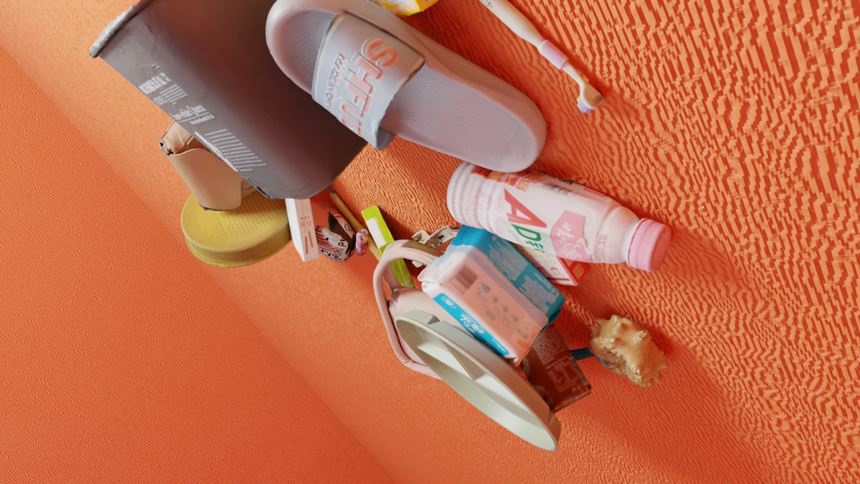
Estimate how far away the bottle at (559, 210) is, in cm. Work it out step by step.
Edge pixels: (449, 181), (666, 252)
True span ≈ 20.1 cm
Span in pixels = √((666 - 449)² + (252 - 181)²) = 228 px
Focal length ≈ 620 px
Depth = focal length × true span / span in pixels = 620 × 20.1 / 228 = 54.7 cm
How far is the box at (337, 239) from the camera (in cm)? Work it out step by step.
Edge pixels: (334, 210), (334, 261)
True span ≈ 8.3 cm
Span in pixels = 261 - 210 = 51 px
Depth = focal length × true span / span in pixels = 620 × 8.3 / 51 = 100.9 cm
